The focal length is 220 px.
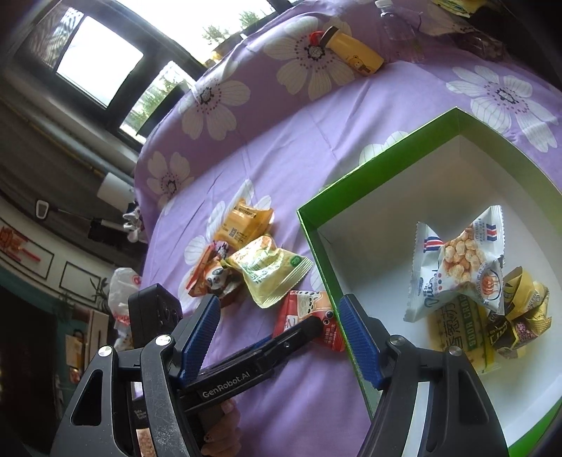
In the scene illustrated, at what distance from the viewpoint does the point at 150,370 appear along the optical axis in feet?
0.179

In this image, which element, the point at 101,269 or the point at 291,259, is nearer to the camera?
the point at 291,259

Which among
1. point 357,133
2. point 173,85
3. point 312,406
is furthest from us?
point 173,85

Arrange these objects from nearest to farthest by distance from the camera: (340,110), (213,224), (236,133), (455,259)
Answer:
(455,259), (340,110), (213,224), (236,133)

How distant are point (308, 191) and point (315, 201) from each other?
11.0 centimetres

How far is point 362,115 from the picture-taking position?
0.280 metres

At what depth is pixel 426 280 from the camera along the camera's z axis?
121 mm

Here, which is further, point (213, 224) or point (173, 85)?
point (173, 85)

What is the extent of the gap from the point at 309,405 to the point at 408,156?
24.8 cm

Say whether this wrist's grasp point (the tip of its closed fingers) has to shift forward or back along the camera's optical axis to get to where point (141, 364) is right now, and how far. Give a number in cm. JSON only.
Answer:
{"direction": "back", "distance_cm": 7.2}

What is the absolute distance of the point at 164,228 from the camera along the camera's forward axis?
54.2 centimetres

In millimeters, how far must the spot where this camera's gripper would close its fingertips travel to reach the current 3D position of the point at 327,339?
78

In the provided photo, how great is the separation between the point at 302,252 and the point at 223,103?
44.4 cm

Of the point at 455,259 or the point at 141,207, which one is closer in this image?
the point at 455,259

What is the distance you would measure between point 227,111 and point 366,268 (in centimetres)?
49.5

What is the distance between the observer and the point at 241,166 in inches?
17.00

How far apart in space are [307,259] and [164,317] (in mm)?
161

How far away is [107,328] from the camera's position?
1.433m

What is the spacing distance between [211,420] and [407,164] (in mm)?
280

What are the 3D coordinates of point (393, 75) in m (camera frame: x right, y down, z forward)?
(0.217, -0.314, 0.278)

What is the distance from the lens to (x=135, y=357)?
65 mm

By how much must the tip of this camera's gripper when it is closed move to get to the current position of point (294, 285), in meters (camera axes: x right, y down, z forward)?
(0.015, 0.012, 0.105)

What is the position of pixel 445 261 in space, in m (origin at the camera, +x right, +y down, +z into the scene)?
(0.100, 0.013, 0.102)

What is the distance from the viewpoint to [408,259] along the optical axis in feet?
0.562

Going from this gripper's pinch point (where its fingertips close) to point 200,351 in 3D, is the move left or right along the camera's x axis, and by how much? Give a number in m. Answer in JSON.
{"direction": "left", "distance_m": 0.036}

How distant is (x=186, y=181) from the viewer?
0.607 m

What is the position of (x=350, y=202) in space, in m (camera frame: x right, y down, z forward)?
(0.065, -0.035, 0.190)
